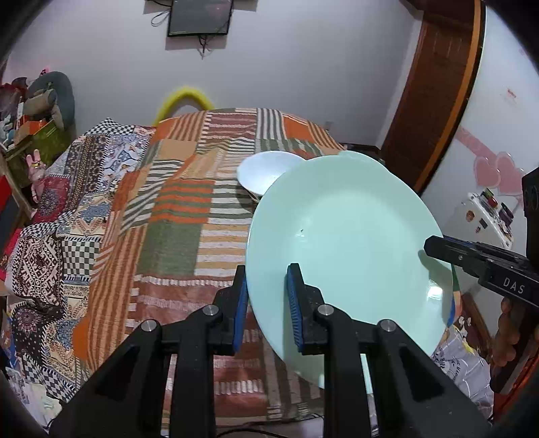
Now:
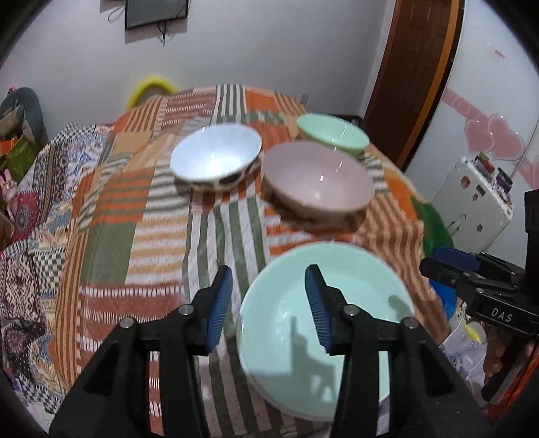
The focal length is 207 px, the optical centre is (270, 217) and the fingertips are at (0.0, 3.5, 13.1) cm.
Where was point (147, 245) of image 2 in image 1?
[215, 244]
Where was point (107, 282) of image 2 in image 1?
[174, 273]
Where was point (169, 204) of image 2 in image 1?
[233, 212]
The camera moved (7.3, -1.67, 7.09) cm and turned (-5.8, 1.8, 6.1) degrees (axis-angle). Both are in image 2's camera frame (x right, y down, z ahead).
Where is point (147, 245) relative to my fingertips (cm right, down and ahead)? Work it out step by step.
Match in image 1: (215, 244)
Lens distortion: too large to triangulate
Depth ≈ 23.9 cm
Right of the camera ≈ -16.4 cm
Down from the camera ≈ 3.6 cm
Offset = (right, down, depth) − fingertips = (-16.4, 3.6, 23.9) − (0.0, 3.5, 13.1) = (-16.4, 0.1, 10.8) cm
If I closed now, would that point be between the fingertips? no
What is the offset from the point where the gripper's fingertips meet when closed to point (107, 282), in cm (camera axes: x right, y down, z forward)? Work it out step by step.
Match in image 1: (174, 273)
Lens distortion: too large to triangulate
Depth ≈ 19.7 cm
Right of the camera ≈ -21.1 cm
Down from the camera ≈ 8.4 cm
Offset = (right, down, depth) − fingertips = (-21.1, 8.4, 19.7) − (0.0, 3.5, 13.1) = (-21.1, 4.9, 6.6) cm
If I closed now, would that point be between the fingertips? no
